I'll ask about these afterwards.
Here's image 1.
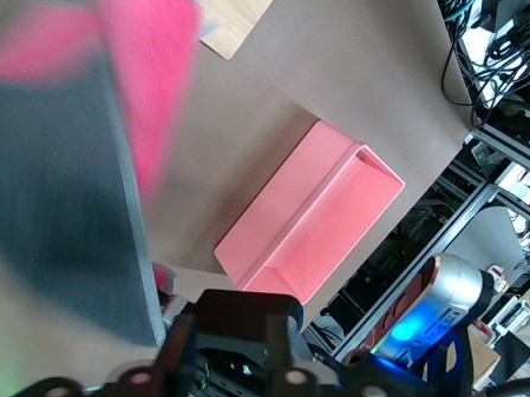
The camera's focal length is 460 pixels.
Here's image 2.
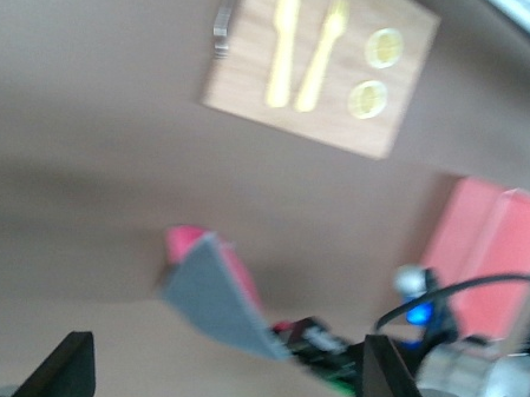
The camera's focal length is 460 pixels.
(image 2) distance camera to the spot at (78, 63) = 48.5 centimetres
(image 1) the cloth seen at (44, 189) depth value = 24.2 centimetres
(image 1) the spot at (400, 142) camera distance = 102.8 centimetres
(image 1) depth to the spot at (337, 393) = 12.2 centimetres
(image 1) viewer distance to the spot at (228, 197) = 75.4 centimetres
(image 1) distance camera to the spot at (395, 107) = 92.1 centimetres
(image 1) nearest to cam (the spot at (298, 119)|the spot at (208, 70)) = the spot at (208, 70)
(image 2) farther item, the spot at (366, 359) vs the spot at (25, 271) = the spot at (25, 271)
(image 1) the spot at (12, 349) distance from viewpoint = 64.3 centimetres
